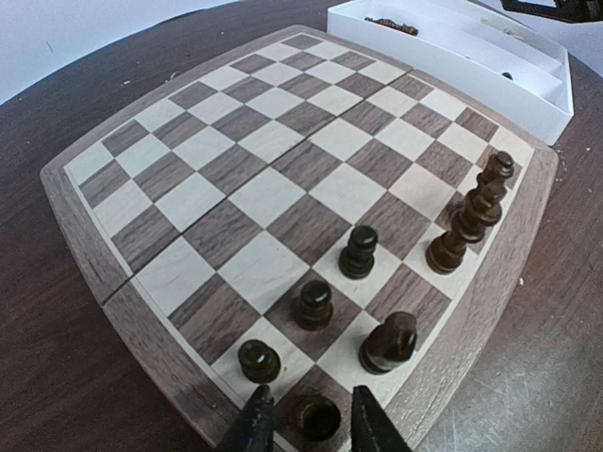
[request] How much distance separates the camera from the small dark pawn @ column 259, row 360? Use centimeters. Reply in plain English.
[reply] The estimated depth of the small dark pawn @ column 259, row 360 from the camera is 9.5 centimeters.
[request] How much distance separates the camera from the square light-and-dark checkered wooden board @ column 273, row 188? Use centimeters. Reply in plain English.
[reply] The estimated depth of the square light-and-dark checkered wooden board @ column 273, row 188 from the camera is 16.4 centimeters.
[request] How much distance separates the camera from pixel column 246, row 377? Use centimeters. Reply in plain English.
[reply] The estimated depth of pixel column 246, row 377 from the camera is 11.1 centimeters.
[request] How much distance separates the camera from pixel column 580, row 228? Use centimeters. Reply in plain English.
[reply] The estimated depth of pixel column 580, row 228 from the camera is 18.8 centimeters.
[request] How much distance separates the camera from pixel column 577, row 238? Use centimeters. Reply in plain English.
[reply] The estimated depth of pixel column 577, row 238 from the camera is 18.2 centimeters.
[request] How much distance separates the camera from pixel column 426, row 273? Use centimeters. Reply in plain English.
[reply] The estimated depth of pixel column 426, row 273 from the camera is 14.1 centimeters.
